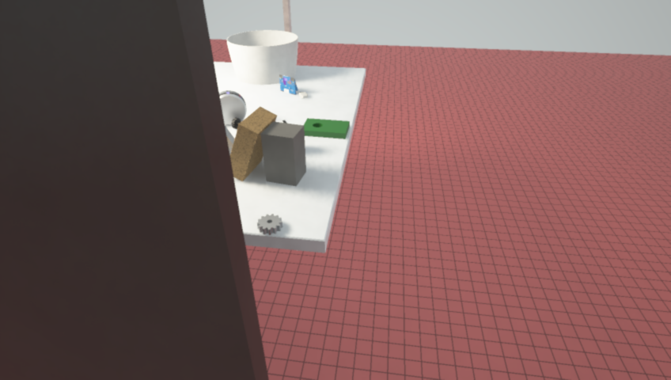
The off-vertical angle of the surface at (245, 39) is 5 degrees.
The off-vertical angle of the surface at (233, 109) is 0 degrees.
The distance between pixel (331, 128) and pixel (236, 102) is 25.2 cm.
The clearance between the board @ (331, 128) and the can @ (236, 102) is 15.4 cm.
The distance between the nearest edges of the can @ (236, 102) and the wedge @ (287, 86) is 21.6 cm.
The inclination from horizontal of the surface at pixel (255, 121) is 23 degrees.
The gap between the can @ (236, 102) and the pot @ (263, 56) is 26.6 cm.
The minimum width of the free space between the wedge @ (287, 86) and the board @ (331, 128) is 21.5 cm.
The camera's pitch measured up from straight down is 56 degrees.
